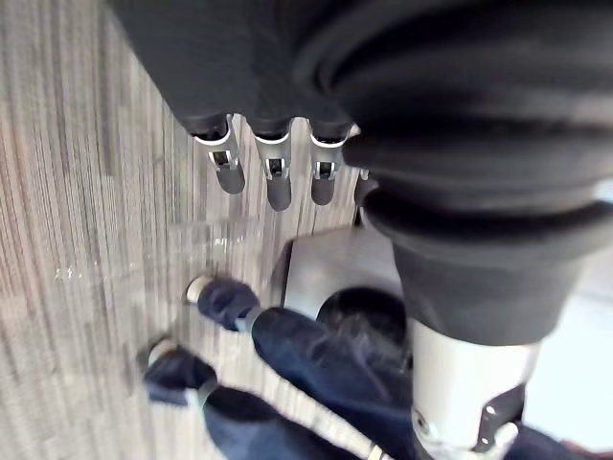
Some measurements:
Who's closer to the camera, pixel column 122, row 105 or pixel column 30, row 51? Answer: Pixel column 30, row 51
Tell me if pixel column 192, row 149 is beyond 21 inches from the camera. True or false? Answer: True
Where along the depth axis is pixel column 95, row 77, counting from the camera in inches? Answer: Roughly 19.8 inches
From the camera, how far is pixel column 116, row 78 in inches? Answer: Roughly 20.7 inches
